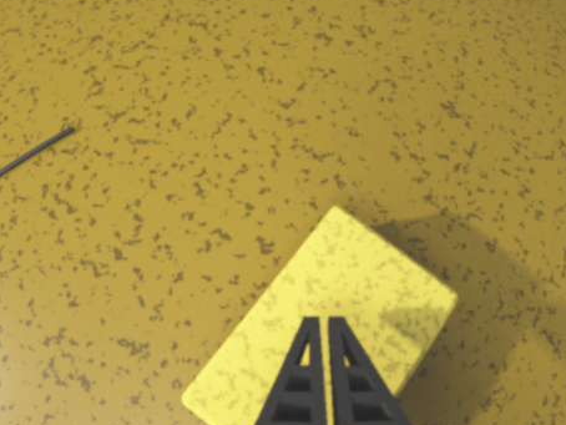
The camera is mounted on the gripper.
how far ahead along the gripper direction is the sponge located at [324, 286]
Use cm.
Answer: 2.1cm
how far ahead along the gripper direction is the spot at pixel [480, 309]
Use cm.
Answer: 4.4cm
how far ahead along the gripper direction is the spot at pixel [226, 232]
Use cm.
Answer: 6.5cm
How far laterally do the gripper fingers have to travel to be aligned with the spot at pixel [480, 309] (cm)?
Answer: right: 7.6cm
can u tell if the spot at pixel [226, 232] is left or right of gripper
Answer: left
